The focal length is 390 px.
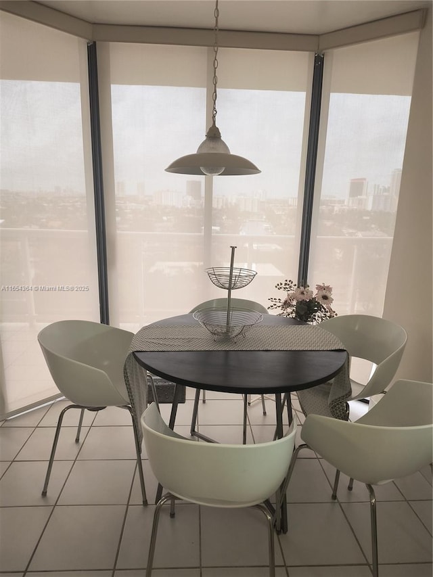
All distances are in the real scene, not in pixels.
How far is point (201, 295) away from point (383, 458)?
2263 millimetres

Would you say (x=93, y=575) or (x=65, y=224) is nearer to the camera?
(x=93, y=575)

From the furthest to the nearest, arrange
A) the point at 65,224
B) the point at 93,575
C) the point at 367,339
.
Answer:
the point at 65,224 → the point at 367,339 → the point at 93,575

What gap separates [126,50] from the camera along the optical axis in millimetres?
2896

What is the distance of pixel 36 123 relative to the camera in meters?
2.59

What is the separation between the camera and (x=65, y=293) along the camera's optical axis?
2939 millimetres

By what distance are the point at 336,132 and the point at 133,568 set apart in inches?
120

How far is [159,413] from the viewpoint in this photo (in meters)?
1.54

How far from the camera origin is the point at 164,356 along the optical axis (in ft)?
5.73

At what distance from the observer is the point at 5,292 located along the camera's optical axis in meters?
2.58

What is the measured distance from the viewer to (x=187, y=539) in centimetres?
174

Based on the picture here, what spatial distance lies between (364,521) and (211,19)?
3.19 meters

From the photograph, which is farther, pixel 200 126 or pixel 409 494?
pixel 200 126

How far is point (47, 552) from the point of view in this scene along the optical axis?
1.67 metres

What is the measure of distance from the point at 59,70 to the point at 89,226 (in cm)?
108

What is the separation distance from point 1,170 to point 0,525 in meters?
2.00

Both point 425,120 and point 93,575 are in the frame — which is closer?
point 93,575

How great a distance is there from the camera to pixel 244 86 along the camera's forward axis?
3.03 meters

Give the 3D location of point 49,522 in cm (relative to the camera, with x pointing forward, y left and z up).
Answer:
(182, 78, -110)

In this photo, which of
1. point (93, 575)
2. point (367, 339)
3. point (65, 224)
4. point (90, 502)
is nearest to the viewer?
point (93, 575)

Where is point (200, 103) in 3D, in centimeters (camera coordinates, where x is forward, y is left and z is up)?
(302, 12, 144)

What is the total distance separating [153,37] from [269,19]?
84 cm

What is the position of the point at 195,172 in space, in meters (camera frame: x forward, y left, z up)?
(2.13, 0.11, 0.64)
